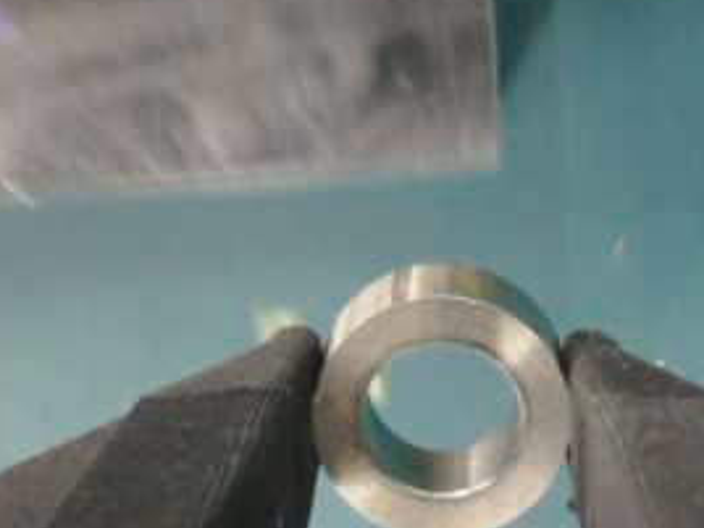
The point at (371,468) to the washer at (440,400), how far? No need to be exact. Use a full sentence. distance from the point at (371,468) to the washer at (440,400) is roughly 8 centimeters
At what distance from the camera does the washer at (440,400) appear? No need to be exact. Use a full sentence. The distance between the lens and the washer at (440,400) is 25 centimeters.
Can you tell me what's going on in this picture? Two dark gripper fingers are on either side of a shiny ring above a blue-green surface, with a blurry greyish rectangular object in the background.
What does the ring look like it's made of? Shiny, silvery metal.
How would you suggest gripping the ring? Pinch its outer sides from opposite directions.
